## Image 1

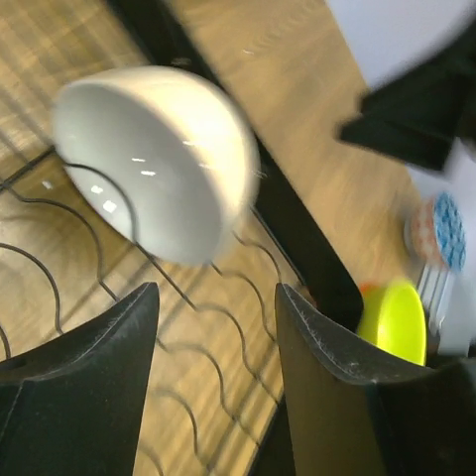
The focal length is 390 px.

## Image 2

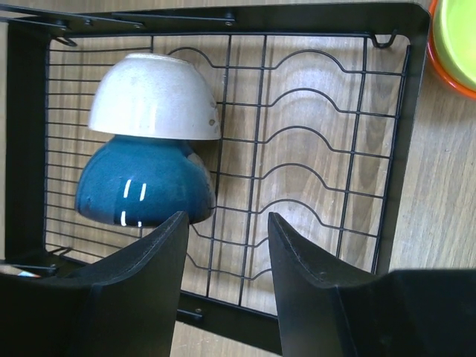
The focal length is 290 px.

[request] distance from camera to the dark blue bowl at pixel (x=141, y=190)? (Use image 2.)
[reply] Roughly 22 cm.
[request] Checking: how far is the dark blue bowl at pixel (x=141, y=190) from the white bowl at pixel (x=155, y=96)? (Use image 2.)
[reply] Estimated: 7 cm.
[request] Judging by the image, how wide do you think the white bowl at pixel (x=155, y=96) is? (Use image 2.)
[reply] Best guess: 10 cm.
